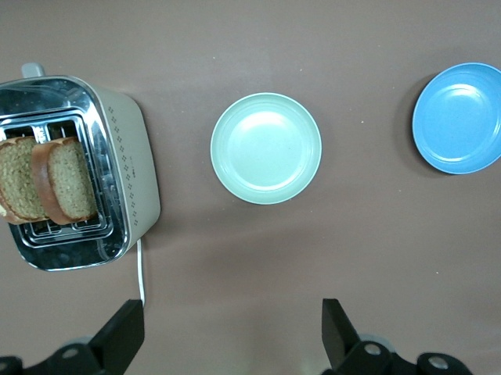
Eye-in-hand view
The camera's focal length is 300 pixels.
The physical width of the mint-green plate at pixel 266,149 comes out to 0.199 m.
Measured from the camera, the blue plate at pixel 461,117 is 0.556 m away.
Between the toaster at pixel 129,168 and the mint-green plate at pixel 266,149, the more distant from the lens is the mint-green plate.
